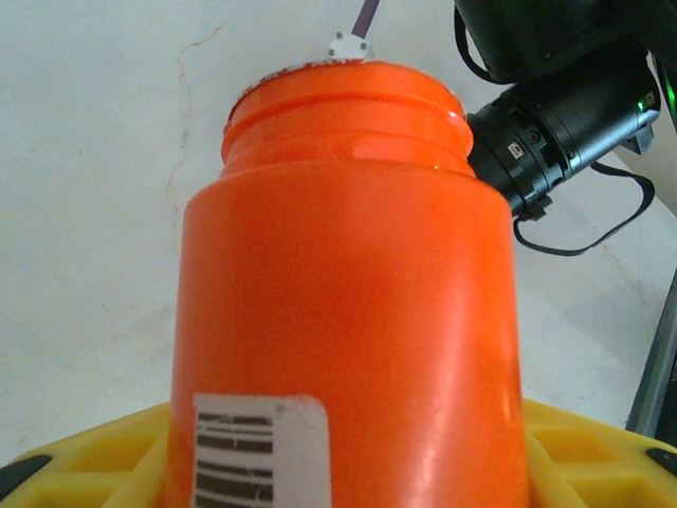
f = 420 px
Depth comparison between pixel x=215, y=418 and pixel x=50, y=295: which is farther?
Pixel x=50, y=295 is further away.

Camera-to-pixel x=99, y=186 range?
Looks like 0.252m.

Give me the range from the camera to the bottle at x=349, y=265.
It's roughly 0.051m from the lens.

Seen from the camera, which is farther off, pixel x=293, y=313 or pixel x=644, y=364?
Pixel x=644, y=364 is further.

